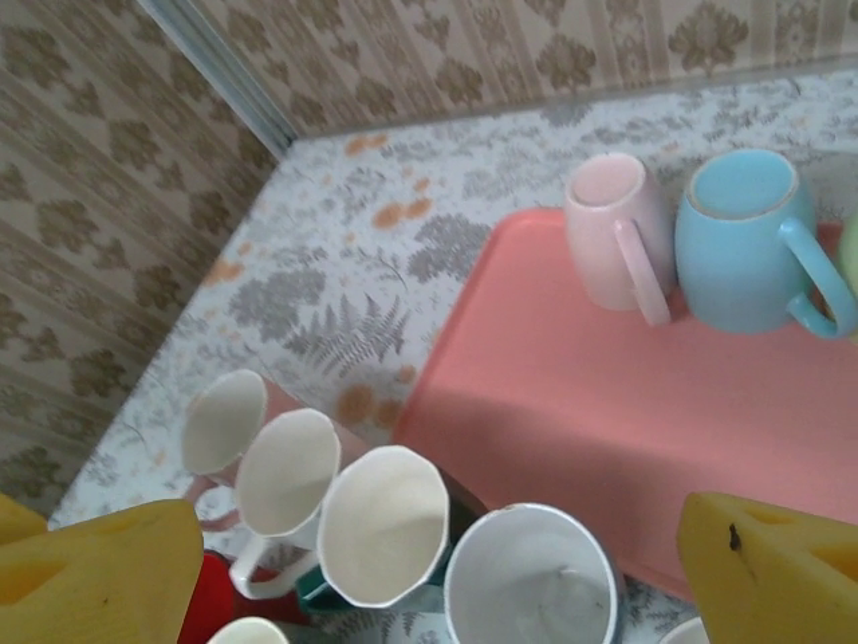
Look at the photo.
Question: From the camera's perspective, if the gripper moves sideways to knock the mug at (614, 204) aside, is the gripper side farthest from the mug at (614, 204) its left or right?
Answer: Left

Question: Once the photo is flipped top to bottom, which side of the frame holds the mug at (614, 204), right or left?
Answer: Right

